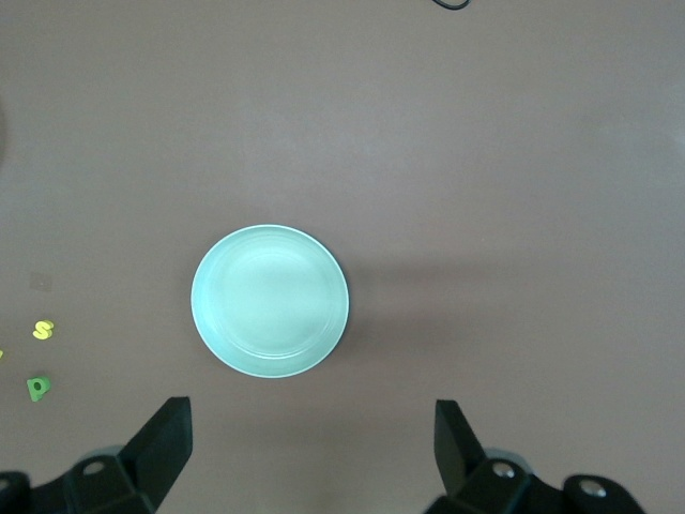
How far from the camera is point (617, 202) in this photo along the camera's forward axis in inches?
20.58

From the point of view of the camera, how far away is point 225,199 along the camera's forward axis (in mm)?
530

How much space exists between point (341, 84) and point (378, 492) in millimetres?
552

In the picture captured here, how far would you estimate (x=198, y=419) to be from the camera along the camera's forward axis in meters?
0.572

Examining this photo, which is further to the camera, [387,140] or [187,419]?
[387,140]

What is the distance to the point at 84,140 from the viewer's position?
0.521 meters

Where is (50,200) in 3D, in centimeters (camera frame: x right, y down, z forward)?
(-38.2, -7.5, 53.2)

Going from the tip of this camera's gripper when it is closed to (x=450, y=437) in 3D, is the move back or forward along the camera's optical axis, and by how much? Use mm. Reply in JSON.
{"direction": "back", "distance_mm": 36}

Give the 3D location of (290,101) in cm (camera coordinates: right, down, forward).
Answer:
(-6.8, -19.5, 51.2)

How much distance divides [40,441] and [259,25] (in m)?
0.638

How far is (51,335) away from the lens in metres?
0.558

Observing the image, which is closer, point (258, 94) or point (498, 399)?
point (258, 94)

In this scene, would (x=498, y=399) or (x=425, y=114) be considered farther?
(x=498, y=399)

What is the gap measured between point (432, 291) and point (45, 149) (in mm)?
530

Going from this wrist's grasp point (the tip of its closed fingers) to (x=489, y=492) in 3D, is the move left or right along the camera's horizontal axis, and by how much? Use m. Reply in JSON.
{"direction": "right", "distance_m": 0.045}

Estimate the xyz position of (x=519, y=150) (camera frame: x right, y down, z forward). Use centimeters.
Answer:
(21.8, -13.5, 51.6)

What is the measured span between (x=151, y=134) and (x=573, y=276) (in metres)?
0.571

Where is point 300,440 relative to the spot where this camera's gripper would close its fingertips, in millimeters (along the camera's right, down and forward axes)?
(-52, 193, 410)

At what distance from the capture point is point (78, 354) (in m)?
0.561

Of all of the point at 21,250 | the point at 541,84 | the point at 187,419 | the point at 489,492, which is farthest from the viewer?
the point at 21,250

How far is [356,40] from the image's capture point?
500 millimetres

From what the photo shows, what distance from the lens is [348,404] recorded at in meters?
0.565

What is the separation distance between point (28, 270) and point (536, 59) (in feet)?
2.315

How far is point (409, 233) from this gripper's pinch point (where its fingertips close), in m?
0.390

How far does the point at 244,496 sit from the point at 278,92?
55.3 centimetres

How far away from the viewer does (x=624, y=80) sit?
502mm

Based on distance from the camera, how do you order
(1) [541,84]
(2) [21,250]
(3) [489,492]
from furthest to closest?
(2) [21,250] → (1) [541,84] → (3) [489,492]
